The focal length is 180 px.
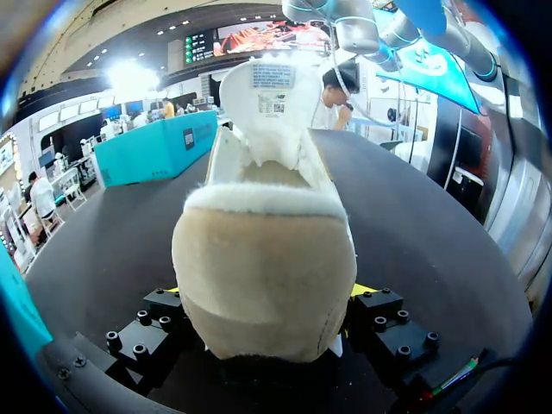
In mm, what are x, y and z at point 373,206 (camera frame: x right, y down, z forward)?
(149, -7, 246)

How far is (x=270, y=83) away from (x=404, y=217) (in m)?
0.246

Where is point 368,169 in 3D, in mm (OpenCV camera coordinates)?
(220, -98, 377)

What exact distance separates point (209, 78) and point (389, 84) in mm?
5590

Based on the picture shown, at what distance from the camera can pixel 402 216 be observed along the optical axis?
0.731 ft

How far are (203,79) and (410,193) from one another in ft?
23.055

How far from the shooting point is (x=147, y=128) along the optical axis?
0.984ft

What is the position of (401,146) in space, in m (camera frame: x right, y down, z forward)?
(1.419, -0.727, 1.576)

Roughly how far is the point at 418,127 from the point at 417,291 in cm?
315.7

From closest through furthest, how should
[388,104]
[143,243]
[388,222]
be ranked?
1. [143,243]
2. [388,222]
3. [388,104]

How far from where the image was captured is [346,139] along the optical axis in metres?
0.677

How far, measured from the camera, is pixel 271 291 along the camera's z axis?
48mm

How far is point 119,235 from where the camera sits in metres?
0.202

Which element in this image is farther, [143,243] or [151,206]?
[151,206]

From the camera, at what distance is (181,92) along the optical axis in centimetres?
497.0

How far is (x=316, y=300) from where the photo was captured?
0.050 m

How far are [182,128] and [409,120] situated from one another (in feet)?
12.246

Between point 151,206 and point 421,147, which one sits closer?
point 151,206

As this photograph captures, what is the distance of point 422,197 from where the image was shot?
0.266 metres

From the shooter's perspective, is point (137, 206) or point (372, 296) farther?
point (137, 206)

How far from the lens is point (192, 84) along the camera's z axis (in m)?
4.863

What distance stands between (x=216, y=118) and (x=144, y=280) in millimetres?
637

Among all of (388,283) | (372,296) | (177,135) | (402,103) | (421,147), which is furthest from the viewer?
(402,103)
